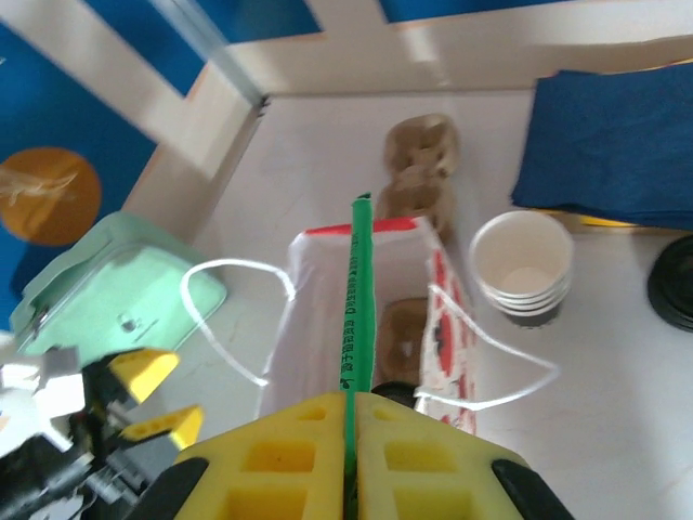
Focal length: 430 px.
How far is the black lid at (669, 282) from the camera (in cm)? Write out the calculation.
Actual size ≈ 8.1 cm
Opposite edges: (669, 244), (669, 323)
Size in pixels = 323 − 244 = 79 px
Distance from the camera = focal length × actual size ÷ size in pixels = 430 × 8.1 ÷ 79 = 44.1 cm
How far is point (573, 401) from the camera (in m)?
0.461
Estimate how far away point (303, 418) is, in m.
0.078
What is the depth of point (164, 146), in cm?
83.9
